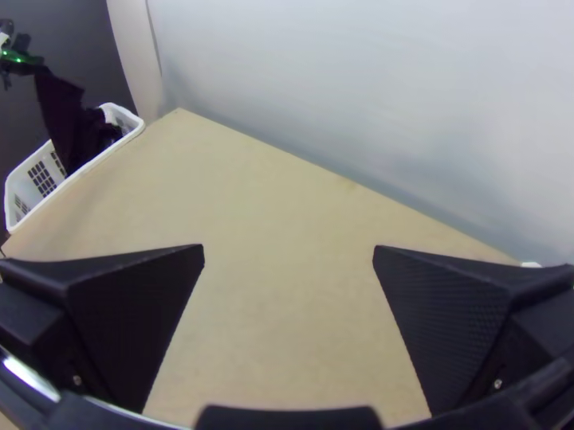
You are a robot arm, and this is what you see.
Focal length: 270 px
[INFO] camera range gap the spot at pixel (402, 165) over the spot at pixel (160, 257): 0.50 m
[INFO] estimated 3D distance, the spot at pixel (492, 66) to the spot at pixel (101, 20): 1.73 m
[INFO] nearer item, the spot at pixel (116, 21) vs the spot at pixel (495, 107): The spot at pixel (495, 107)
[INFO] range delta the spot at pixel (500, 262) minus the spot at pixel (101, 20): -0.57 m
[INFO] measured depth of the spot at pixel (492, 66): 0.31 m
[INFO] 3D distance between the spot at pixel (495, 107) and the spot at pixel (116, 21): 1.65 m
